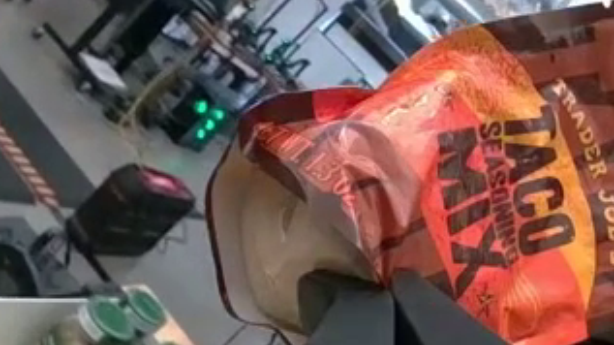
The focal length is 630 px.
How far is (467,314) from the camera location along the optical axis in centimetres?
8.2

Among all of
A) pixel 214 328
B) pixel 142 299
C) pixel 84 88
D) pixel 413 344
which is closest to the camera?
pixel 413 344

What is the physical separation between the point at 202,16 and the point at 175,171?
46.63 inches

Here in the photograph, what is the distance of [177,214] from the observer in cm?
295.9

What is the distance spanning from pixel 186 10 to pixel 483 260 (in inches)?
186.91

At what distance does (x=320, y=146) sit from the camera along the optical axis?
109 millimetres

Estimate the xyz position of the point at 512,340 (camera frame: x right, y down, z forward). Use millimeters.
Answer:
(41, 33, 122)

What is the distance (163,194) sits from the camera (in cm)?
276.4

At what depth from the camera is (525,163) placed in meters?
0.134

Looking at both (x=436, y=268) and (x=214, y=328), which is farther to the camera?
(x=214, y=328)

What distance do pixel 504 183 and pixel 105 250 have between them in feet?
8.946

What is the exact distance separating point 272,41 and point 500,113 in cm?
502.4

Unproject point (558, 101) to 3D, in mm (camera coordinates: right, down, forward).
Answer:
(58, -16, 143)

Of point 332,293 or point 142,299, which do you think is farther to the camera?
point 142,299

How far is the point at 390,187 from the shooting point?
110 mm

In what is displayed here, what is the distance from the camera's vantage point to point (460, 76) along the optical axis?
13.0 centimetres

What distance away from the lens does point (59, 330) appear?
19.02 inches

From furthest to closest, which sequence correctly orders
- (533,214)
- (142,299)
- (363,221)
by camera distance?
1. (142,299)
2. (533,214)
3. (363,221)

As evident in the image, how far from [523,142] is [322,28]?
5.030 m

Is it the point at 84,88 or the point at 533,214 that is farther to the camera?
the point at 84,88

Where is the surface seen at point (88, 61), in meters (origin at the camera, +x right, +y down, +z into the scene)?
(-1.543, -0.784, 4.479)

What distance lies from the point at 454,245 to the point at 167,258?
318.9 cm

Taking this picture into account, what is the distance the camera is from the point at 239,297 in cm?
12.1
